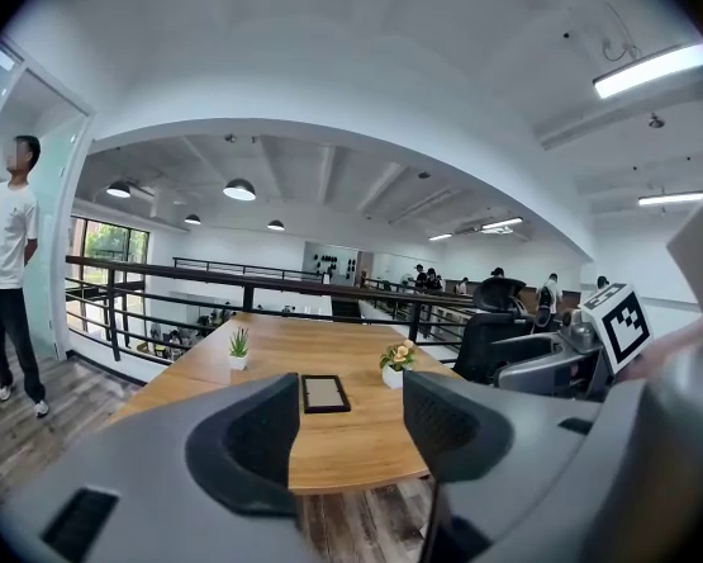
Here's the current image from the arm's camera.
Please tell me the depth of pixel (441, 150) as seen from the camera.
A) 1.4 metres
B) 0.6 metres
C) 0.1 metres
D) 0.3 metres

A

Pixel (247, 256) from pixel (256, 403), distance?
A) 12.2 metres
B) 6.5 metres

B

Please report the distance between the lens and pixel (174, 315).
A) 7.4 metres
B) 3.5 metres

B

